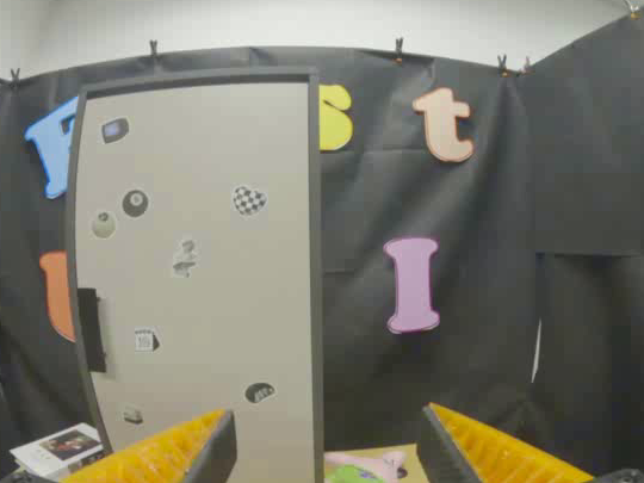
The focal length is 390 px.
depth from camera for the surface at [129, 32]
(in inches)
About 47 in from the camera.
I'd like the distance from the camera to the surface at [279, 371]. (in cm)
Approximately 54 cm.
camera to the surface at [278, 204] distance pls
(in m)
0.54 m, roughly.
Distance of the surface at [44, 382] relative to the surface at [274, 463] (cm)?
Around 102 cm.
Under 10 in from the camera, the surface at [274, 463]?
no
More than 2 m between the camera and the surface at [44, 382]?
no
